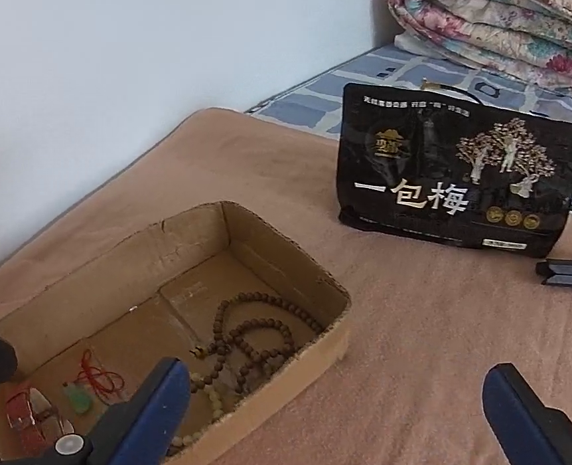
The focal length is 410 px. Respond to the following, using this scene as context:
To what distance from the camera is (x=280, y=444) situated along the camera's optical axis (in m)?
0.254

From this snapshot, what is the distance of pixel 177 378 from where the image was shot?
0.346ft

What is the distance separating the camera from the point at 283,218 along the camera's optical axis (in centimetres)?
44.4

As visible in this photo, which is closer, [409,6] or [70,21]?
[70,21]

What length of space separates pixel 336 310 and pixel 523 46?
92.1 cm

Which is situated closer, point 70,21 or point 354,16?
point 70,21

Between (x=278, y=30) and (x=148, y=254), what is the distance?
553 mm

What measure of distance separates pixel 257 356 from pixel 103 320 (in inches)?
5.80

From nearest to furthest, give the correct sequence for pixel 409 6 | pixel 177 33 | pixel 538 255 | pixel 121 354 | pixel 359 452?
pixel 359 452, pixel 121 354, pixel 538 255, pixel 177 33, pixel 409 6

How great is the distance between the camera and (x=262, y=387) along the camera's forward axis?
0.731 feet

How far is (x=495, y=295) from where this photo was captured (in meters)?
0.342

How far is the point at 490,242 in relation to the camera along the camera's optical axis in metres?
0.377

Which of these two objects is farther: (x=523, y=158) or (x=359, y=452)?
(x=523, y=158)

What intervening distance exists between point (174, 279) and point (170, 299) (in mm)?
24

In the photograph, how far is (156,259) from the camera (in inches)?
13.78

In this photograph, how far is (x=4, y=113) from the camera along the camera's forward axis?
1.198 feet

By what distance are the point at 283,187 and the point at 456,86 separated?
0.554 metres

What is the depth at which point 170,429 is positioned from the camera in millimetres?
96

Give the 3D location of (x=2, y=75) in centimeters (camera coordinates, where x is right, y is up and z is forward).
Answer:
(-31.6, 17.2, 34.5)

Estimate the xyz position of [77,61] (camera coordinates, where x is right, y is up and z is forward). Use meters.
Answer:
(-0.259, 0.207, 0.421)

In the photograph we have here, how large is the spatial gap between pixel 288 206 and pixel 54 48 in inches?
13.41

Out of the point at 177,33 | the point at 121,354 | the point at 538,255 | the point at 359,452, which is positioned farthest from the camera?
the point at 177,33

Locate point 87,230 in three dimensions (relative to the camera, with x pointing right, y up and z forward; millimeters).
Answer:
(-235, 4, 441)
